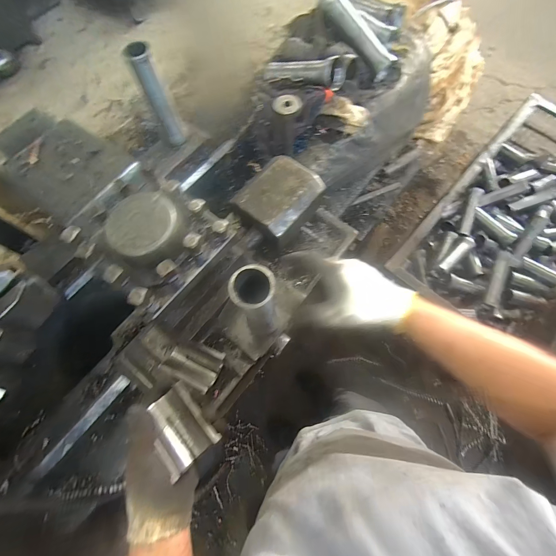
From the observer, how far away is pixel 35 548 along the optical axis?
438 mm

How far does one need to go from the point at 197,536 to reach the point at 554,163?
6.703 feet

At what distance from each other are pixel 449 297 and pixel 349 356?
1.818ft

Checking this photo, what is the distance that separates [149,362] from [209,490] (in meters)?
0.919

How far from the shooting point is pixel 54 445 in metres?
0.468

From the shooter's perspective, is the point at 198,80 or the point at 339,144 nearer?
the point at 339,144

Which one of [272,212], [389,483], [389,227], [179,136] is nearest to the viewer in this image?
[389,483]

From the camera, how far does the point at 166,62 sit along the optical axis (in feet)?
6.287

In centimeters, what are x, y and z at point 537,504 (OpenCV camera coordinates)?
(16.6, 14.5, 17.9)

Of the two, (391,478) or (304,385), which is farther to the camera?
(304,385)

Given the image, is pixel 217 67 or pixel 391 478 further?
pixel 217 67

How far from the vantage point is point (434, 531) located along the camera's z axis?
0.185m

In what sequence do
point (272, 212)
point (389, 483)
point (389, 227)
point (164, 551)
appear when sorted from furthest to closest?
point (389, 227)
point (272, 212)
point (164, 551)
point (389, 483)

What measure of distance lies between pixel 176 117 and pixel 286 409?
3.919 ft

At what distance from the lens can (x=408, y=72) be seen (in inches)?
27.66

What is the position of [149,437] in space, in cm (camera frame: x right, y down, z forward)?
(-14.1, 17.7, 30.9)

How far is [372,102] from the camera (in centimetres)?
67.8

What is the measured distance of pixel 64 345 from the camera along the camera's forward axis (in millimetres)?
611

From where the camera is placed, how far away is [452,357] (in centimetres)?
32.0

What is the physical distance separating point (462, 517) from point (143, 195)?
0.418 m

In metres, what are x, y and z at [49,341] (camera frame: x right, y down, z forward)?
(-0.476, 0.133, 0.584)

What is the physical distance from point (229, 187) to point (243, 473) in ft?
3.743

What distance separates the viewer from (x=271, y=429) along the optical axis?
1.239 meters
